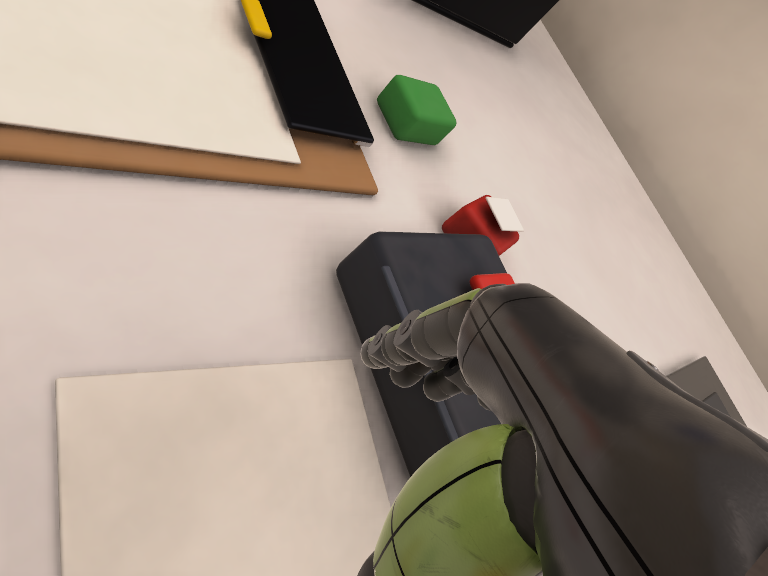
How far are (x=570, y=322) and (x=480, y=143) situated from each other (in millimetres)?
476

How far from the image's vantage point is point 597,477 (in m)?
0.076

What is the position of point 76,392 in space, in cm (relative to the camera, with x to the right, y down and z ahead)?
(-12.5, 4.3, 20.5)

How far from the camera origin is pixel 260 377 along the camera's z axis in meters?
0.258

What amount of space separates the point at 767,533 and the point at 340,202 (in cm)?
32.6

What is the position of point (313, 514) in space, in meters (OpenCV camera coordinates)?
(-0.034, 0.109, 0.241)

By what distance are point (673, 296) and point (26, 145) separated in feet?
2.437

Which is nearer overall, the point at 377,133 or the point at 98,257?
the point at 98,257

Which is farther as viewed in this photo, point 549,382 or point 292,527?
point 292,527

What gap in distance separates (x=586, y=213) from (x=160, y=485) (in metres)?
0.594

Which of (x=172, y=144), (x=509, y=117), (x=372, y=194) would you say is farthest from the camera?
(x=509, y=117)

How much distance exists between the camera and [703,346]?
681 mm

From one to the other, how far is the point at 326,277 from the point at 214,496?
0.483 ft

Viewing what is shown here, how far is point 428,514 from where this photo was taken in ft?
0.318

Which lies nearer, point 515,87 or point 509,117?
point 509,117

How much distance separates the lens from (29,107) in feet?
0.793

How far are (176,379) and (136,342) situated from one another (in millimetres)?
25

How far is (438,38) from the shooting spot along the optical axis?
2.050 feet

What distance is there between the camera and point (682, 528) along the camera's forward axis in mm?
65

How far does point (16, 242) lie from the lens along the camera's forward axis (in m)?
0.221

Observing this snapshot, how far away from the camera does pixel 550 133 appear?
711 mm

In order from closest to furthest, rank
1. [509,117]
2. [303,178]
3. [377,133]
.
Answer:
[303,178] → [377,133] → [509,117]

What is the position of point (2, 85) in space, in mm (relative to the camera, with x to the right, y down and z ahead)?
(-181, -96, 239)
